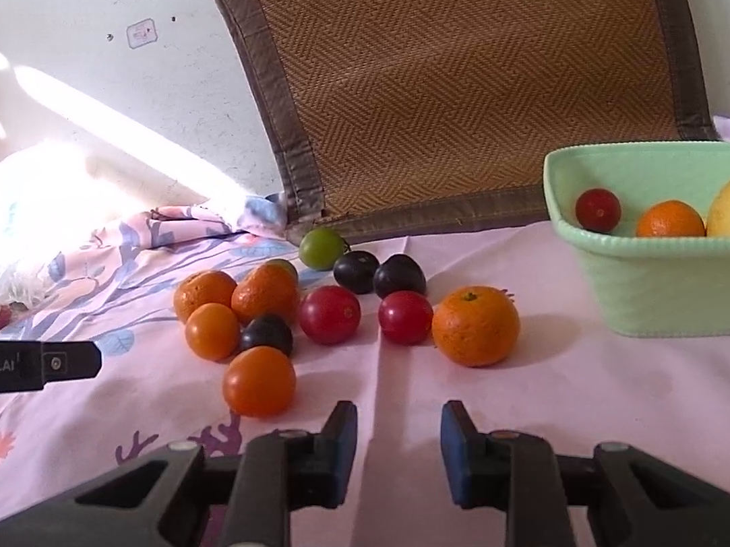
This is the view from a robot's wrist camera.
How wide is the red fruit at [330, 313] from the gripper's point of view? 0.031 m
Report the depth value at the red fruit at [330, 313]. 0.240 m
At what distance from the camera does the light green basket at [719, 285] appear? 0.169 m
